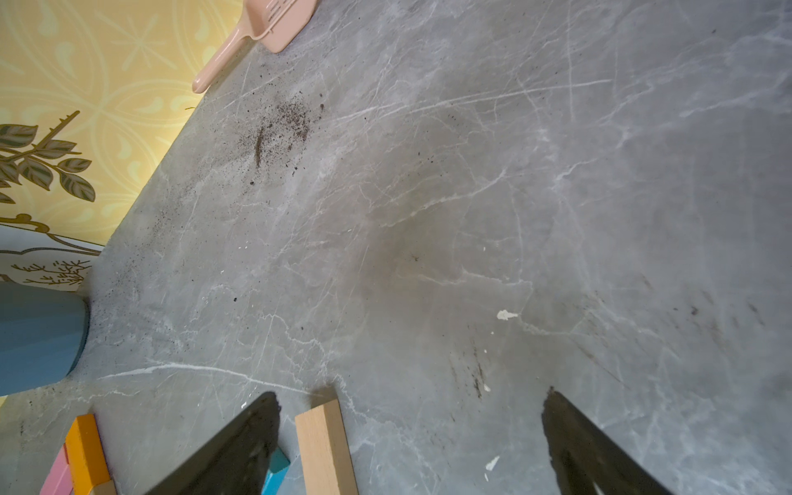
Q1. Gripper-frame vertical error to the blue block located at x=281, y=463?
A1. down: 11.8 centimetres

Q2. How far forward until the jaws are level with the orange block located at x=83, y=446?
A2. ~10.7 centimetres

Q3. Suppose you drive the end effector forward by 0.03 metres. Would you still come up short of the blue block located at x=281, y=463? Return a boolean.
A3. true

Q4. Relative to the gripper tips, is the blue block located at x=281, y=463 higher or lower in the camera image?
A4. lower

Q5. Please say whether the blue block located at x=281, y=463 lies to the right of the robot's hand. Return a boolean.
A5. false

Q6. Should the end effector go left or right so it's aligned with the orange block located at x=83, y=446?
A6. left

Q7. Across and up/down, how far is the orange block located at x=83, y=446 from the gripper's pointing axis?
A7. left: 33.4 centimetres, down: 20.9 centimetres

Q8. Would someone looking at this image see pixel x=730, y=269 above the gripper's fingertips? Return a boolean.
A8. true

